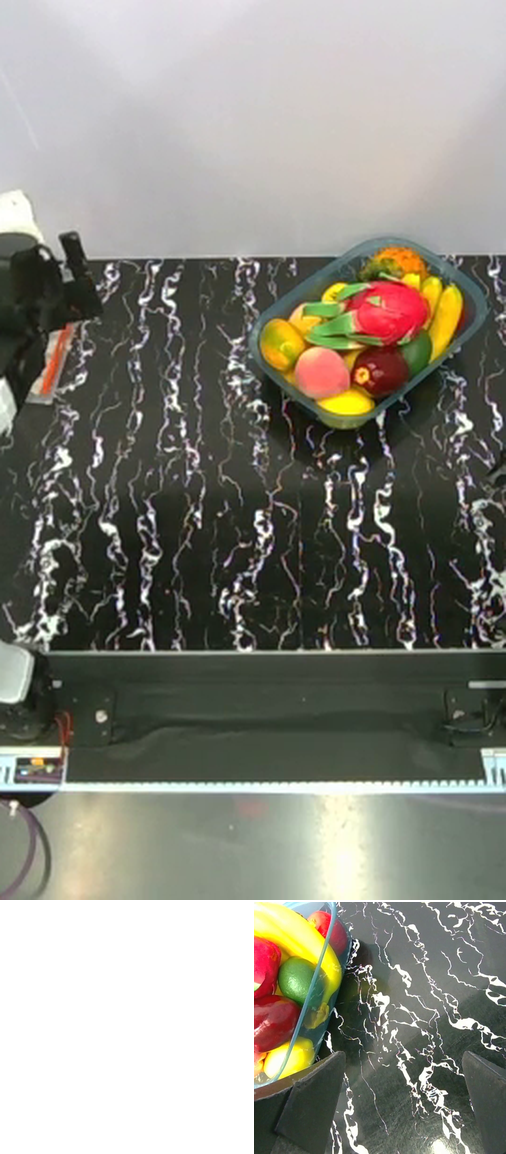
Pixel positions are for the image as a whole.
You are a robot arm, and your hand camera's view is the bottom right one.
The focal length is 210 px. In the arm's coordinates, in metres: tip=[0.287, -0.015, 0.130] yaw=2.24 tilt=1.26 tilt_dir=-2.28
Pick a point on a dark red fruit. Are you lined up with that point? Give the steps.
Dark red fruit: at (267, 1020)
Spot straight below the gripper: (454, 1074)
Error right in the picture ~ -0.215 m
Error up in the picture ~ 0.073 m
Picture right, in the arm's axes = (cos(yaw), sin(yaw)) = (cos(2.24), sin(2.24)) = (-0.620, 0.784)
Picture up, in the arm's axes = (-sin(yaw), cos(yaw)) = (-0.784, -0.620)
Move = error right * picture right + error up * picture up = -0.215 * (-0.620, 0.784) + 0.073 * (-0.784, -0.620) = (0.076, -0.214) m
New position = tip + move = (0.287, -0.015) + (0.076, -0.214) = (0.363, -0.229) m
Distance to move = sqrt(0.076**2 + (-0.214)**2) = 0.227 m
Lined up (within 0.02 m)? 0.227 >= 0.02, so no
